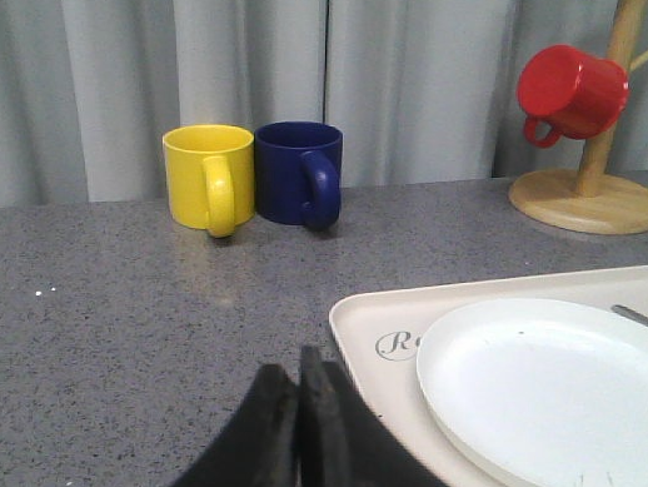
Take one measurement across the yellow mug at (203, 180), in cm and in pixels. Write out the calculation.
True size ~ 8.4 cm
Opposite edges: (167, 180), (253, 180)
Size in the image = 253 - 167 = 86 px
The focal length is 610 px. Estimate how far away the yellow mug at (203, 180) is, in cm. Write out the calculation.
Distance from the camera = focal length * true size / size in the image = 610 * 8.4 / 86 = 59.6 cm
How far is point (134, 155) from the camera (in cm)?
65.1
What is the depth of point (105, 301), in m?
0.488
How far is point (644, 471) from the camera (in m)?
0.335
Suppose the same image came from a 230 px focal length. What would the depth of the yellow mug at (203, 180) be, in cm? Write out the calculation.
Distance from the camera = focal length * true size / size in the image = 230 * 8.4 / 86 = 22.5 cm
